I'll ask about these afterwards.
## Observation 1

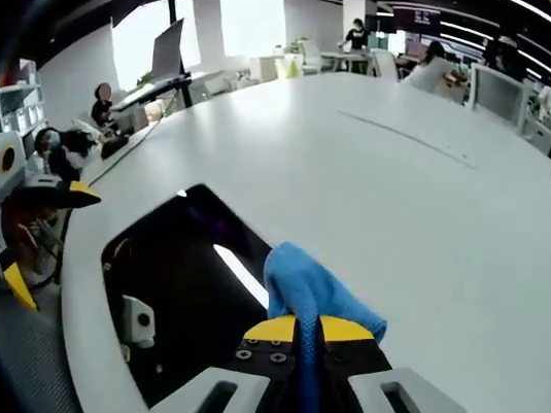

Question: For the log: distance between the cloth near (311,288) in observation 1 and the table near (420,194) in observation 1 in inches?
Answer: 7.0

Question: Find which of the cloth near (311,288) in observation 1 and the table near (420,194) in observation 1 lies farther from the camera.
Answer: table

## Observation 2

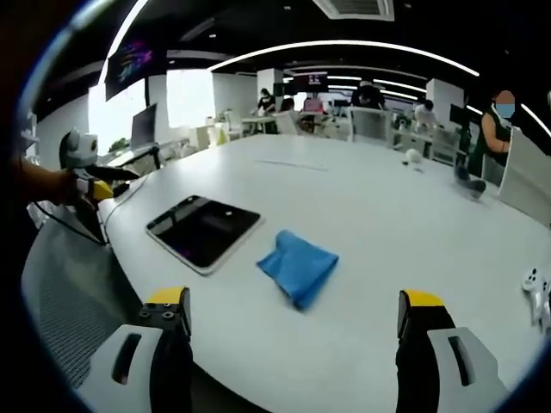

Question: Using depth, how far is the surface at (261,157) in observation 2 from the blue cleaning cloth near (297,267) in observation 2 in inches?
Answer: 23.2

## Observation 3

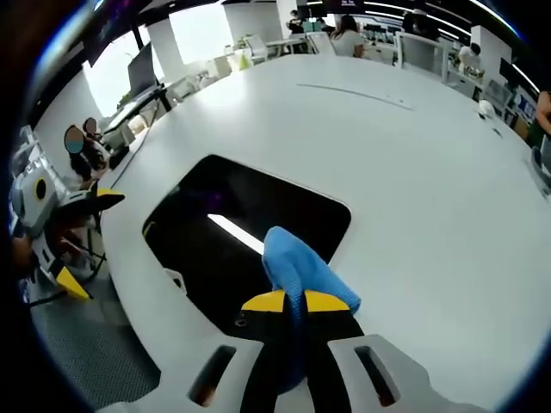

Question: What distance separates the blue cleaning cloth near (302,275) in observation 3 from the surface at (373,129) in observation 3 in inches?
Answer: 9.8

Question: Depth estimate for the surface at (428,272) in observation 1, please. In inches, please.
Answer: 5.5

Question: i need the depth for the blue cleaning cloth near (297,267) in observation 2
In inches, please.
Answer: 8.9

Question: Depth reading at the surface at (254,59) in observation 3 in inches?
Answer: 99.3

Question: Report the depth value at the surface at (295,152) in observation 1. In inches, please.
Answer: 11.7

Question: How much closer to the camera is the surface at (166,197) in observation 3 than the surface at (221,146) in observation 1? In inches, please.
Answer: 4.8

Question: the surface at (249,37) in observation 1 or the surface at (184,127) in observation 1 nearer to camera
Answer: surface at (184,127) in observation 1

